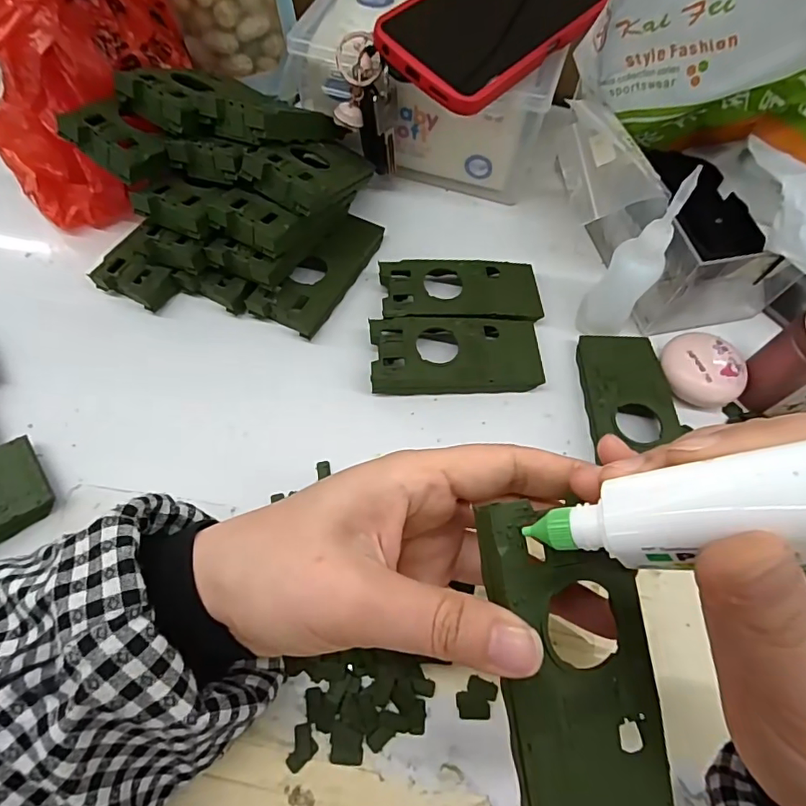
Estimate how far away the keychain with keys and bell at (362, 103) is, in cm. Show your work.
Edges: (368, 33), (366, 158)
Physical size ≈ 8.3 cm
Apparent size = √((368 - 366)² + (158 - 33)²) = 125 px
Focal length ≈ 510 px
Depth = focal length · physical size / apparent size = 510 · 8.3 / 125 = 33.9 cm
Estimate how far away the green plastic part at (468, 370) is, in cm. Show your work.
Edges: (372, 363), (541, 363)
Physical size ≈ 10.4 cm
Apparent size = 541 - 372 = 169 px
Depth = focal length · physical size / apparent size = 510 · 10.4 / 169 = 31.4 cm
